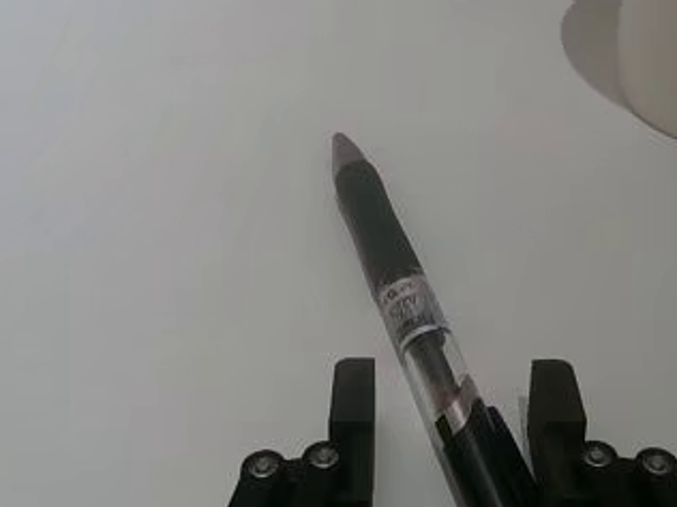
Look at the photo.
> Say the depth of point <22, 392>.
Approx. 186 millimeters.
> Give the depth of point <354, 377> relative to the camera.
Approx. 172 millimeters.
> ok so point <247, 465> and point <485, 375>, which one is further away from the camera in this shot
Point <485, 375>.
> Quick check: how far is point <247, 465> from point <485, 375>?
Approx. 56 millimeters.
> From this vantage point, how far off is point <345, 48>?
Approx. 270 millimeters.
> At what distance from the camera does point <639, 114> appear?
Approx. 240 millimeters.
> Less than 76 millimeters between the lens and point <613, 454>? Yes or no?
No.
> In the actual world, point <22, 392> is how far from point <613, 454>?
Approx. 122 millimeters.
